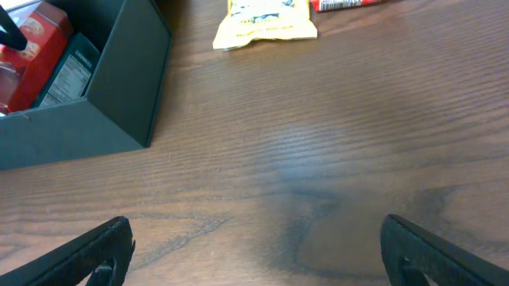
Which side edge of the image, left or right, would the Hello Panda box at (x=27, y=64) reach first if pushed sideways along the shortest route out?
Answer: Left.
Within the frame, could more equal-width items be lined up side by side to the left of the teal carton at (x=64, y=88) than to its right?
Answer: No.
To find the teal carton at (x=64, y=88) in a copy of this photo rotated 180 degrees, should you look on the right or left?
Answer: Right.
